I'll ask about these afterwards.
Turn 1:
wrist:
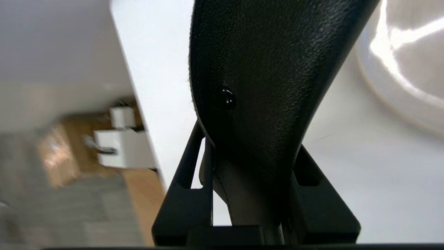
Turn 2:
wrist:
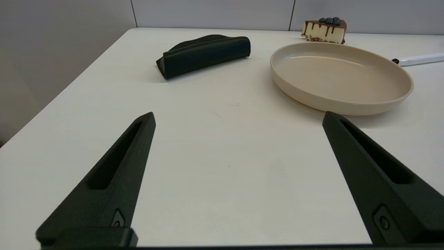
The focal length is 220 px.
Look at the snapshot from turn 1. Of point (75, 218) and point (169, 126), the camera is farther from point (75, 218).
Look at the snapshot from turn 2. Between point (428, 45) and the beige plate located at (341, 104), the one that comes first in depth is the beige plate located at (341, 104).
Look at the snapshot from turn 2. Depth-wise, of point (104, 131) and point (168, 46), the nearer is point (104, 131).
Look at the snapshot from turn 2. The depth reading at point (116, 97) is 34.8 centimetres.
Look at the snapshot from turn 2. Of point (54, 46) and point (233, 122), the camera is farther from point (54, 46).
